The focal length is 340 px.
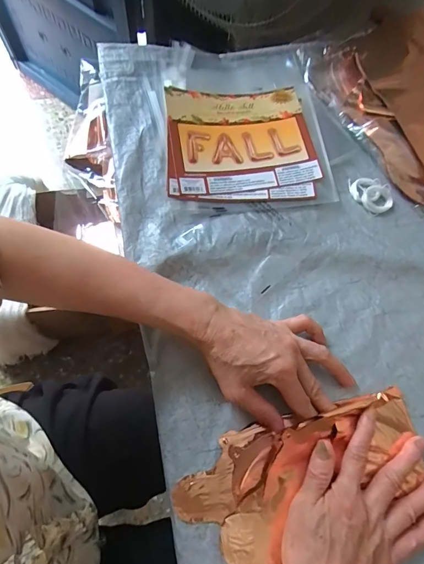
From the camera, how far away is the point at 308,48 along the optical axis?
1.798ft

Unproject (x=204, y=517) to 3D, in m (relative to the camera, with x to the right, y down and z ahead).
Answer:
(-0.008, 0.221, 0.321)

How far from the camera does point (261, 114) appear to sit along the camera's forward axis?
0.495 m

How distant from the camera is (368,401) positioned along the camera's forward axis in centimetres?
35.2

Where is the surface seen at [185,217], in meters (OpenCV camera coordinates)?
(-0.033, -0.080, 0.425)

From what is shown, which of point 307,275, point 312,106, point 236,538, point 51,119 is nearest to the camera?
point 236,538

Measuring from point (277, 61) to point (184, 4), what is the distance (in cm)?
36.6

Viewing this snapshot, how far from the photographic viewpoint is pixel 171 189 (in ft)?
1.399

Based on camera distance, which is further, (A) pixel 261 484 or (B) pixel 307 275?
(B) pixel 307 275

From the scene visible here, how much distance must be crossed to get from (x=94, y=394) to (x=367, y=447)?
35.2cm

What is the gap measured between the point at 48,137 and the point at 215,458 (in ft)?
4.887

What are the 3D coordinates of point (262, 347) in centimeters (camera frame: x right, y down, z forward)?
(4.8, 6.2, 32.4)

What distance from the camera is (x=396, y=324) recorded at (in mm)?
396

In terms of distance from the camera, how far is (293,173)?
461 millimetres

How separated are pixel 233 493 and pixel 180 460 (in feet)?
0.194

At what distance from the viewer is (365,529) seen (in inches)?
11.74

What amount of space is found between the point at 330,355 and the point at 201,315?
0.461ft

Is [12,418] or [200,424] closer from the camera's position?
[200,424]

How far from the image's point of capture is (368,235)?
0.432 meters

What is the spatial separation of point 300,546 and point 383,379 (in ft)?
0.600

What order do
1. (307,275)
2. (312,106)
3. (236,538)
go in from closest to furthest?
(236,538) → (307,275) → (312,106)

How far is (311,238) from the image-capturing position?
1.384 feet

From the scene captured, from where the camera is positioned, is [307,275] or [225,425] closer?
[225,425]
